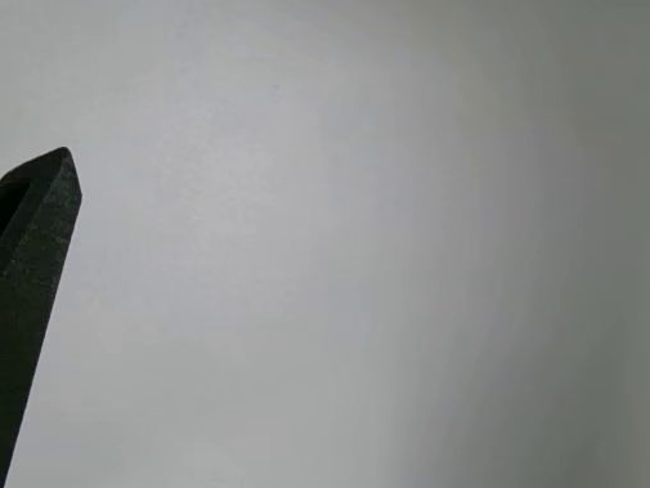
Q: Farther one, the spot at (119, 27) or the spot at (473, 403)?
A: spot at (473, 403)
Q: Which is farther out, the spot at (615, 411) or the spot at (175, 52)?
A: spot at (615, 411)
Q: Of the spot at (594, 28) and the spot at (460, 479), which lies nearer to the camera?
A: spot at (594, 28)
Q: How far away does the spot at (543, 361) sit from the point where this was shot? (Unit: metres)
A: 0.311
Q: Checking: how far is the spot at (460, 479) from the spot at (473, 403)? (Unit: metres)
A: 0.034
